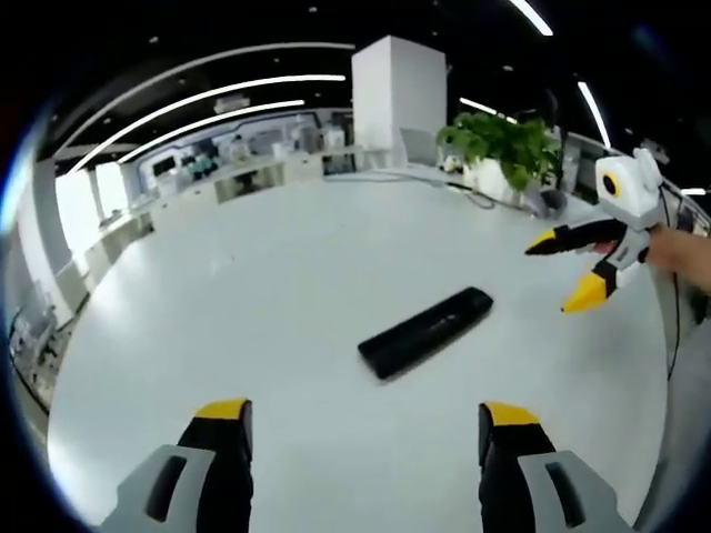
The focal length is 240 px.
Q1. Measure the straight-line distance from the black remote control at 426,330 to the surface at 389,458. [cm]
A1. 11.4 cm

Q2. Out of the surface at 370,174 and the black remote control at 426,330, which one is the farther away?
A2. The surface at 370,174

Q3. What distance is the white bench at 278,278 from the camera at (cm)?
A3. 29.8 cm

Q4. What's the distance between the white bench at 278,278 and the surface at 370,174 (cm)?
A4. 76.3 cm

Q5. Which is farther out, the surface at 286,157 or the surface at 171,362?
A5. The surface at 286,157

Q6. Estimate the camera's range to the surface at 329,290. [cm]
A6. 27.4 cm

